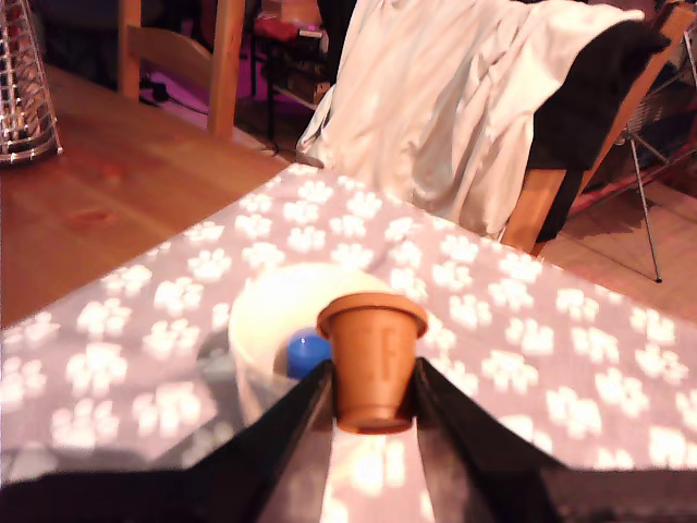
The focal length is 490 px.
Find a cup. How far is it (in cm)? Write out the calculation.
Pixel: (374, 329)
Endpoints: (372, 293), (372, 433)
Size in pixels = 433 - 293 = 140 px
Real size ~ 3.5 cm
Depth = focal length * real size / size in pixels = 490 * 3.5 / 140 = 12.2 cm
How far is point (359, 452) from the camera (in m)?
0.24
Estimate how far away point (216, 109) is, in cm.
75.1
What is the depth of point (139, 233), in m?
0.40
